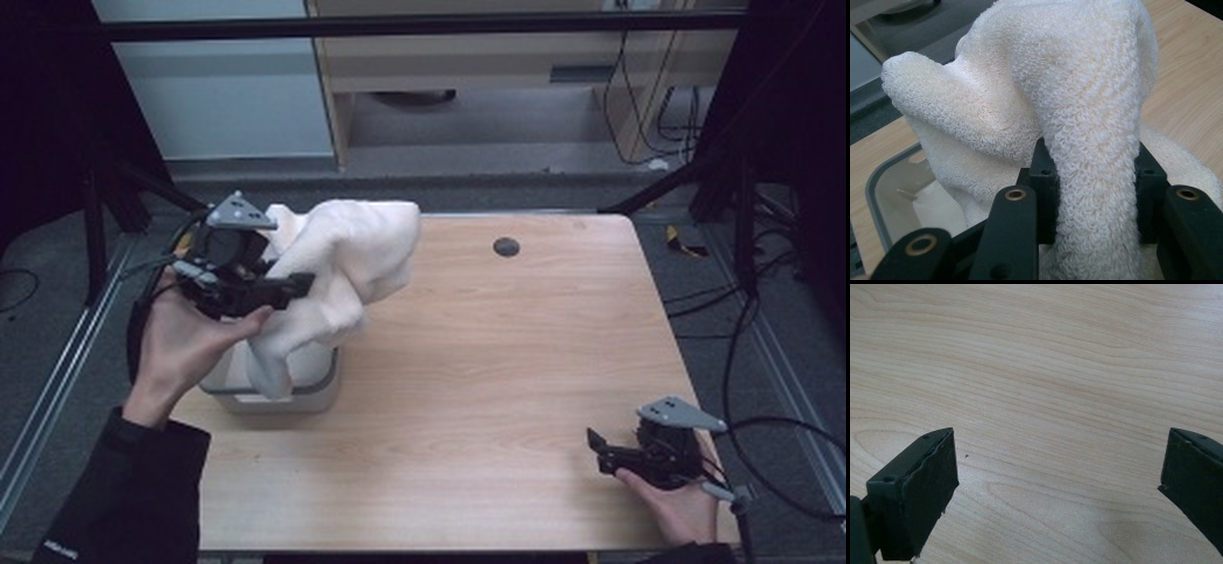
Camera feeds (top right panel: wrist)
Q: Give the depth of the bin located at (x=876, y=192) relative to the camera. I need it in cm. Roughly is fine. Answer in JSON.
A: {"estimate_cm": 36}
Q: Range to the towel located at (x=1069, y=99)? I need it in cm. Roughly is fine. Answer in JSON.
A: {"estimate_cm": 8}
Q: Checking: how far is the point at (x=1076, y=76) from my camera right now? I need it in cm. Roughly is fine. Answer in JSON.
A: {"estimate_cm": 8}
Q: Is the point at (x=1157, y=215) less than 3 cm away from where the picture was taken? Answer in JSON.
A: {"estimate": false}
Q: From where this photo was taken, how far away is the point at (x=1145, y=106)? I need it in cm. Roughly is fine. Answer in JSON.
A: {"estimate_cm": 44}
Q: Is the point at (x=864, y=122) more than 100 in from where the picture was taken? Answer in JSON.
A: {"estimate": false}
